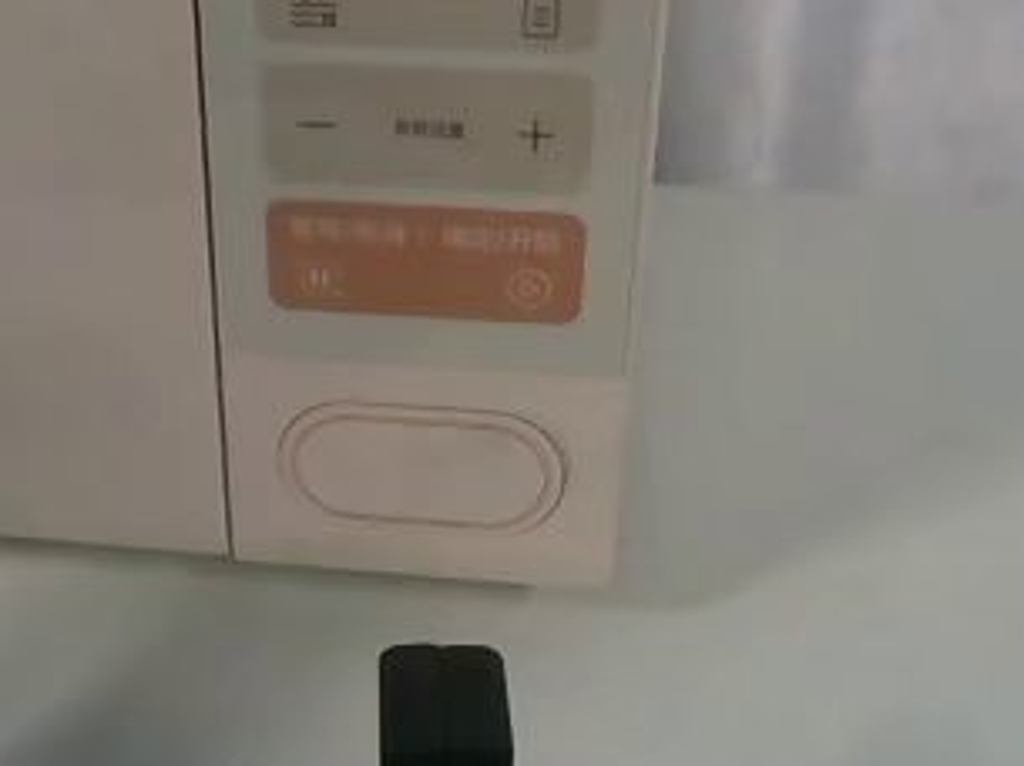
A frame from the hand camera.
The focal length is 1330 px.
Roughly how long would you say the button located at [421, 468] is?
A. 3.4 cm B. 9.1 cm C. 15.0 cm D. 5.6 cm
D
real length of the orange key located at [421, 260]?
A. 11.5 cm B. 1.5 cm C. 3.0 cm D. 5.9 cm
D
how far apart the button located at [421, 468] and the orange key located at [421, 260]
A. 8.8 cm B. 4.7 cm C. 16.5 cm
B
